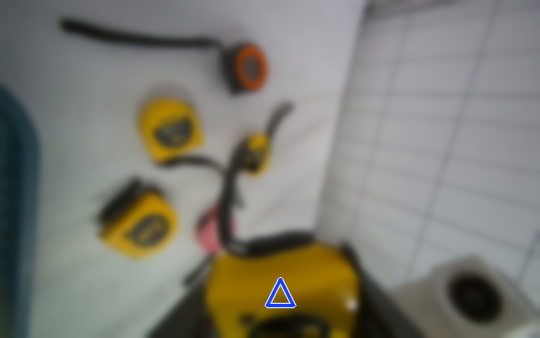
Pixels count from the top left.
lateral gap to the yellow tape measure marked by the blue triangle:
right by 1 millimetre
